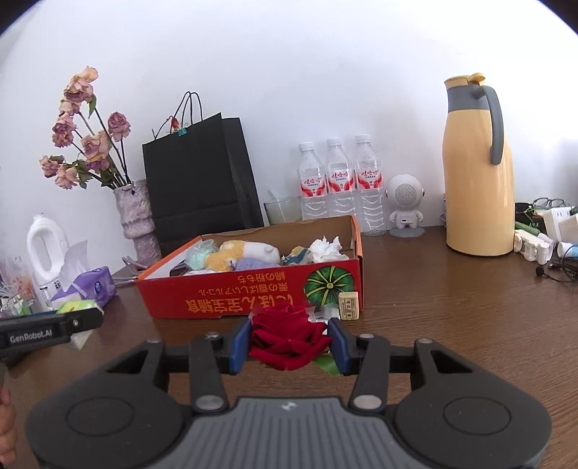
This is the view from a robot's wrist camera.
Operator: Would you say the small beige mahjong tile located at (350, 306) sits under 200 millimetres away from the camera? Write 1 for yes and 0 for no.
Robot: 0
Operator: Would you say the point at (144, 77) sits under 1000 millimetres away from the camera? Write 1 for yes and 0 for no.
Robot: 1
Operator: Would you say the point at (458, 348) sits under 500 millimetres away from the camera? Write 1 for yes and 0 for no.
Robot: 1
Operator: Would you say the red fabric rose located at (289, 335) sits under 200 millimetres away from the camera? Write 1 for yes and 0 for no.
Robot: 1
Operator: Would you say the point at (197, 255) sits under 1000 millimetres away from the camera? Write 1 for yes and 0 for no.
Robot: 1
